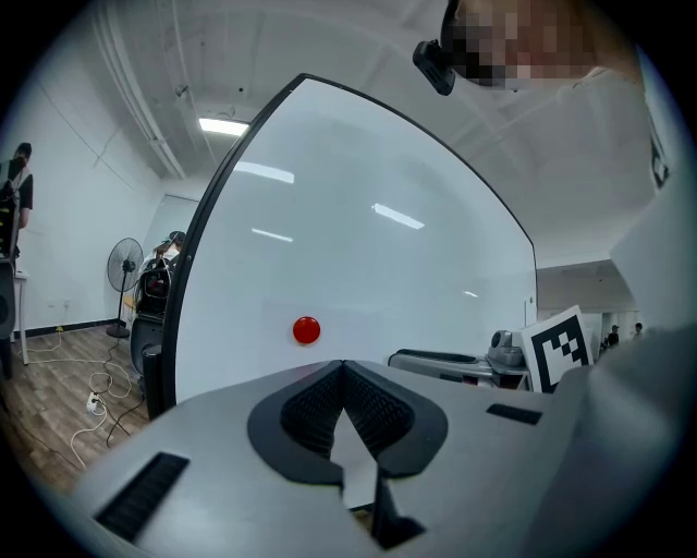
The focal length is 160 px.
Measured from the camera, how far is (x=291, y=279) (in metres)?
0.18

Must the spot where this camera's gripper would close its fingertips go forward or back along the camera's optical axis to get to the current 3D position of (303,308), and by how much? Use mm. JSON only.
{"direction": "forward", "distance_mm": 67}

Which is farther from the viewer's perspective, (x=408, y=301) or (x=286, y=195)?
(x=408, y=301)

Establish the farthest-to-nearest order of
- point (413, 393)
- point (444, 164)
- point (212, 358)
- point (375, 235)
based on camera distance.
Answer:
point (444, 164) → point (375, 235) → point (212, 358) → point (413, 393)

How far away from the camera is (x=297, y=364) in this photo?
0.17 m

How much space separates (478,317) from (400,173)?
0.32 metres

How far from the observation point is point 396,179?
9.53 inches

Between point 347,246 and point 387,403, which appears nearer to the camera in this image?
point 387,403

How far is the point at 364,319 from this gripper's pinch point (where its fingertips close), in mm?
90

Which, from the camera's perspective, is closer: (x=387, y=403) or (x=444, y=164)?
(x=387, y=403)

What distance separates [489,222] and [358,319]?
1.460 ft

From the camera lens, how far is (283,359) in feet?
0.54

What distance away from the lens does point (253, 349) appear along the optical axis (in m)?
0.15

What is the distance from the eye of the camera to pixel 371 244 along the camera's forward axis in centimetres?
21.3

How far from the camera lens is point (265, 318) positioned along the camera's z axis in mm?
163

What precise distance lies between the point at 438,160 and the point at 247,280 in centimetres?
43.2

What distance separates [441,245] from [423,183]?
0.12 m

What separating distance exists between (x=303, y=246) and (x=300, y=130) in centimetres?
19.1

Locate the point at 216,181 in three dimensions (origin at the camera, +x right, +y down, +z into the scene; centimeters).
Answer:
(-16.1, -12.0, 15.2)

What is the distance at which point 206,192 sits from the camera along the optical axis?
5.78 inches

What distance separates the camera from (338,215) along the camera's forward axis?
0.661 feet

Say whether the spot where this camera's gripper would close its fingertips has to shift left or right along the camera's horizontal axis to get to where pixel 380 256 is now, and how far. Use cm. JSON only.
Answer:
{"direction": "right", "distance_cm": 3.6}

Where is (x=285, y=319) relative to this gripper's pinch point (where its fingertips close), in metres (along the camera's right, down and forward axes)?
(-0.075, -0.009, 0.060)

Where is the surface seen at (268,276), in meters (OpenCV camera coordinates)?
(-0.086, -0.003, 0.168)

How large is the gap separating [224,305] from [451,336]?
33.4 cm

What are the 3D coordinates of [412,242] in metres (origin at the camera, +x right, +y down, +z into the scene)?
(0.098, -0.056, 0.237)

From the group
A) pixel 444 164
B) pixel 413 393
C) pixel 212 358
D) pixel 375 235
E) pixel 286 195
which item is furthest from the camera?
pixel 444 164
